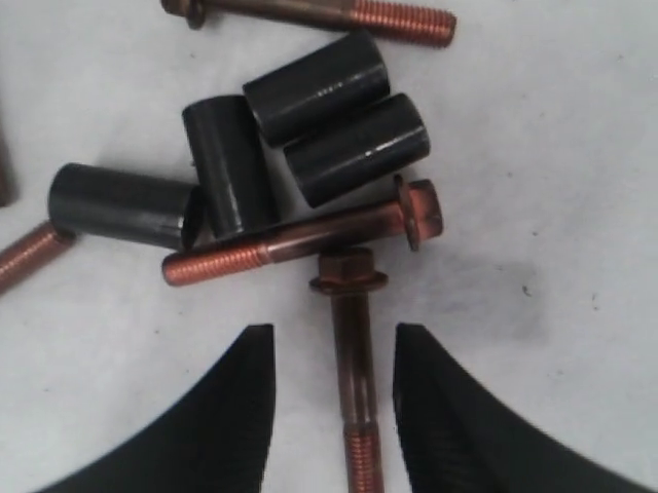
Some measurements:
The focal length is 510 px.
At its longest, the sleeves at 355,148 measure roughly 3.5 cm.
From the look of it, the bolt at 355,381 is 13.5 cm from the camera.
To grasp the sleeves at 355,148, the gripper must open about 1.5 cm.
From the lens, the sleeves at 355,148 are about 12.7 cm away.
